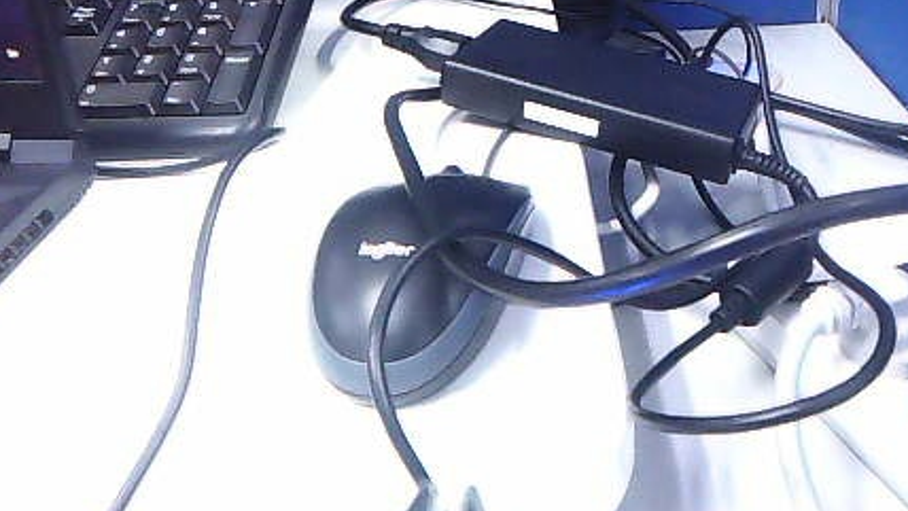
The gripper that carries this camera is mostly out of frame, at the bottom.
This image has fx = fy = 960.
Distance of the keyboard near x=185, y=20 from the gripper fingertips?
405 mm
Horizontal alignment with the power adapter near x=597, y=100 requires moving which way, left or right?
right
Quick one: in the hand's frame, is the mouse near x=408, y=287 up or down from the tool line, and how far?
down by 99 mm
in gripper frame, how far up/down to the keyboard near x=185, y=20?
down by 117 mm
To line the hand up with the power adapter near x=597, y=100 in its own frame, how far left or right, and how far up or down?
right by 28 mm; down by 117 mm
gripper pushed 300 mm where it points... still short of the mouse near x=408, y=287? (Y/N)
N
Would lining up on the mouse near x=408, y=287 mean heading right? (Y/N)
N
